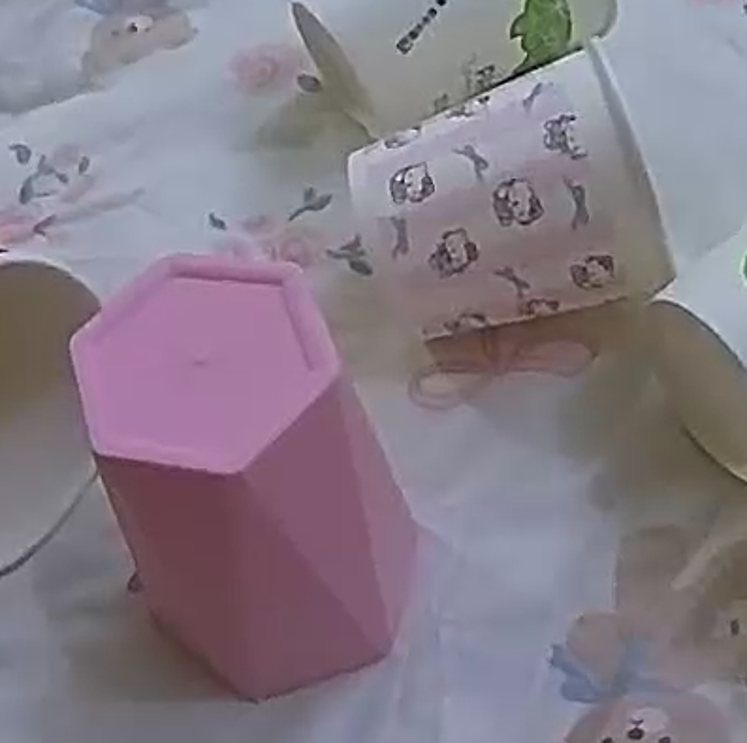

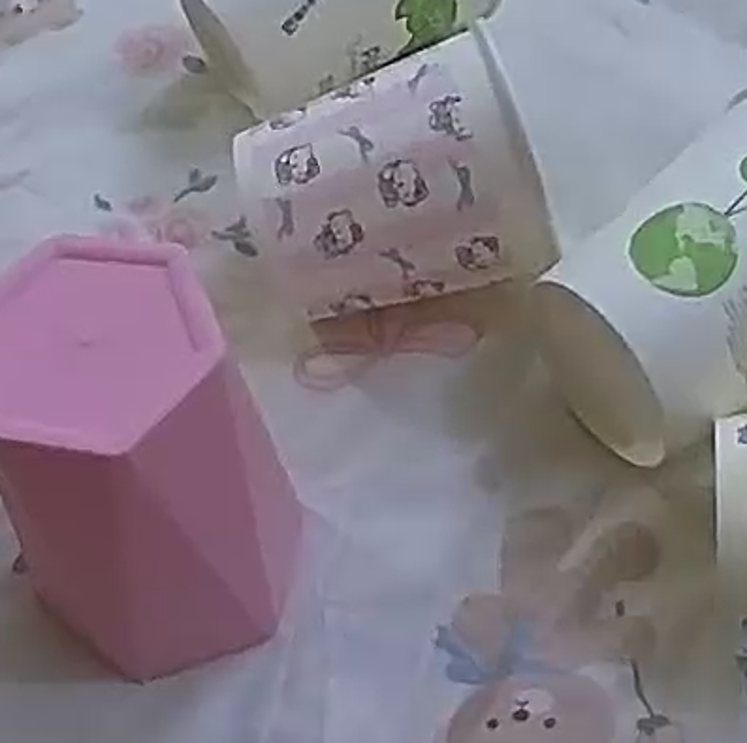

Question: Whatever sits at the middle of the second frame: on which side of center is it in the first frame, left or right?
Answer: right

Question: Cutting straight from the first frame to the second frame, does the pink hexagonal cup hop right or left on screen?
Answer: left

